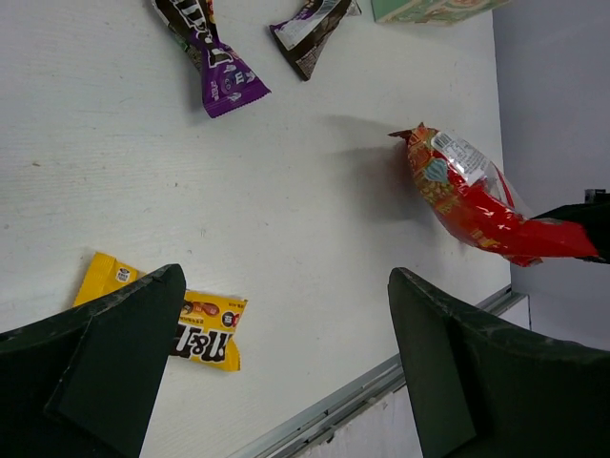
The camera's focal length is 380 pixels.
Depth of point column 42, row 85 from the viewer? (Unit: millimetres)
244 mm

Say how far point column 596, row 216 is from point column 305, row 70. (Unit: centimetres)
31.6 cm

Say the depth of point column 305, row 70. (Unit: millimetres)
374 mm

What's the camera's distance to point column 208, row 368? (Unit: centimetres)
32.1 cm

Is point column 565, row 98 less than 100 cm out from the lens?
yes

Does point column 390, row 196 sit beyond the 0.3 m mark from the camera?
yes

